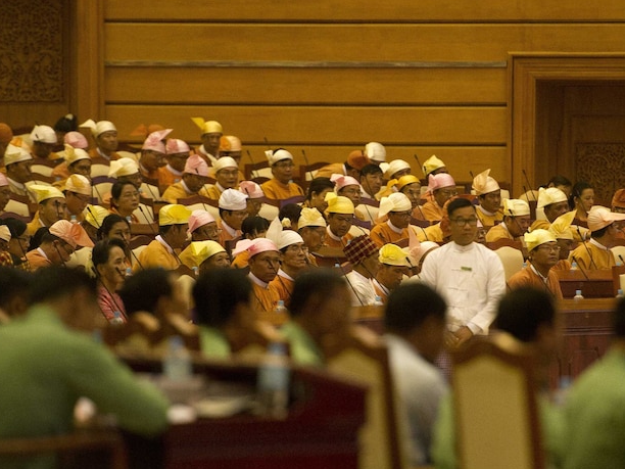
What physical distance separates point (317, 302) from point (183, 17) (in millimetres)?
19840

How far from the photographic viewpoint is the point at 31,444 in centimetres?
703

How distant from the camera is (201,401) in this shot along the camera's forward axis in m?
7.25

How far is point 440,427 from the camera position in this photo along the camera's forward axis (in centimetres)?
764

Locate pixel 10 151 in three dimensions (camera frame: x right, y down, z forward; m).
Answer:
(-2.59, -0.71, 23.84)

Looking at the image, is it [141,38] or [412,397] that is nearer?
[412,397]

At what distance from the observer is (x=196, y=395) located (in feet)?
23.9

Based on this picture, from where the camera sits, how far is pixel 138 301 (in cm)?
1022

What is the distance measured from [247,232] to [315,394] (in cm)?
1206

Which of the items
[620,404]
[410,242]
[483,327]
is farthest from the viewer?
[410,242]

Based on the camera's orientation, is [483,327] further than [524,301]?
Yes

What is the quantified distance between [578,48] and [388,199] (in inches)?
279

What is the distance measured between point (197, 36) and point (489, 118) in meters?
3.09

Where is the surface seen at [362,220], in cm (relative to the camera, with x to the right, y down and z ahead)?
(40, -11, 2217)

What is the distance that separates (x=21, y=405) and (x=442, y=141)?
69.8 feet

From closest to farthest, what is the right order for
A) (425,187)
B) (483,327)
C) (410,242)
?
(483,327) < (410,242) < (425,187)

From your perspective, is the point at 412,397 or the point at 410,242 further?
the point at 410,242

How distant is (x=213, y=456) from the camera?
6.94 metres

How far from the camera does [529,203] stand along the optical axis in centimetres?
2511

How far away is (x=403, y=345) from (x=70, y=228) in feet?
35.9

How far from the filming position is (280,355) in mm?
7710

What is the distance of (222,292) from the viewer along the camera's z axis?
899 cm

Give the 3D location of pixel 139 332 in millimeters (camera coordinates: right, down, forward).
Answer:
(-559, 316, 8957)
